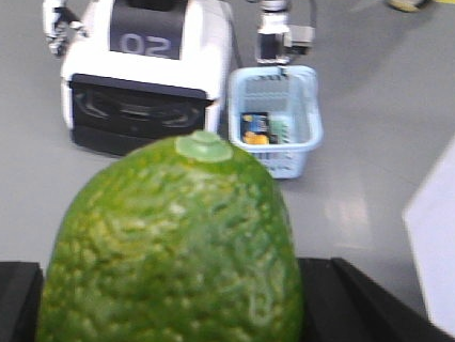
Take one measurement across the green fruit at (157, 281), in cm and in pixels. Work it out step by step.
True size ~ 5.1 cm
Edge pixels: (46, 281), (300, 281)
Apparent size = 300 - 46 = 254 px
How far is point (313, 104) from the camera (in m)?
1.478
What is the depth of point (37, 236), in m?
1.444
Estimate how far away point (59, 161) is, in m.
1.635
